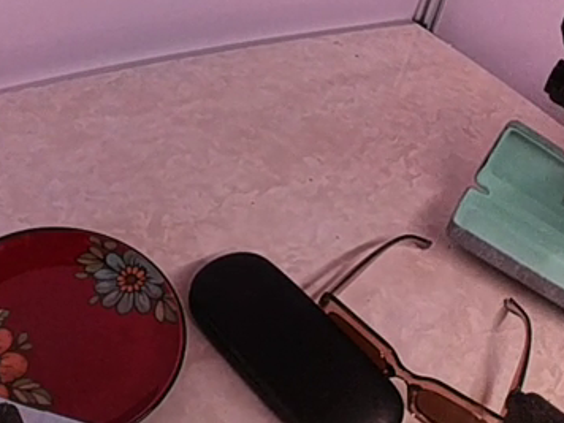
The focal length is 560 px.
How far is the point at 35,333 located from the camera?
0.32 meters

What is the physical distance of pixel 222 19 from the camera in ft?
2.11

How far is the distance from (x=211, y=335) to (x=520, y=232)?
0.28m

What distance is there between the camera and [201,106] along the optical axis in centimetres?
53.8

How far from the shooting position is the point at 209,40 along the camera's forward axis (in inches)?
25.65

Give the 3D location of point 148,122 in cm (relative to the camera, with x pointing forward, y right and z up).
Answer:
(50.3, -12.4, 8.1)

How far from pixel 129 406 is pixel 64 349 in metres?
0.06

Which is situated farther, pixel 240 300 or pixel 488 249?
pixel 488 249

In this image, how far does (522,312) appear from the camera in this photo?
0.43 m

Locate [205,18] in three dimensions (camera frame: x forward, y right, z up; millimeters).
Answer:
(624, -89, 225)

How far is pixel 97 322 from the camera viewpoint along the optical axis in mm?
334

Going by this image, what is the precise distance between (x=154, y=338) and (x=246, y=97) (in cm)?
30.9

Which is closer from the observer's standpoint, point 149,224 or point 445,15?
point 149,224

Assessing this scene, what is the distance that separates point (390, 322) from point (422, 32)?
56.2 cm

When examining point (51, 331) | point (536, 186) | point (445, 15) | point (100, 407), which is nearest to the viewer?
point (100, 407)

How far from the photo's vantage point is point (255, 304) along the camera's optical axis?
0.34 m

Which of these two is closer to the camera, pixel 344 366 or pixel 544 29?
pixel 344 366

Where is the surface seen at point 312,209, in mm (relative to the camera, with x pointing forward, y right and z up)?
(465, 26, 1)

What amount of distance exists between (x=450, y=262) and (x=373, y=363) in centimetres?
16.0

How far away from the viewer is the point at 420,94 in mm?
656

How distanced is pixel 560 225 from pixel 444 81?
30.7 centimetres

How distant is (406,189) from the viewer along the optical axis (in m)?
0.51

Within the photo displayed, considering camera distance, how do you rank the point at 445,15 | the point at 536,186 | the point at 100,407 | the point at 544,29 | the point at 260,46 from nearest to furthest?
the point at 100,407, the point at 536,186, the point at 260,46, the point at 544,29, the point at 445,15
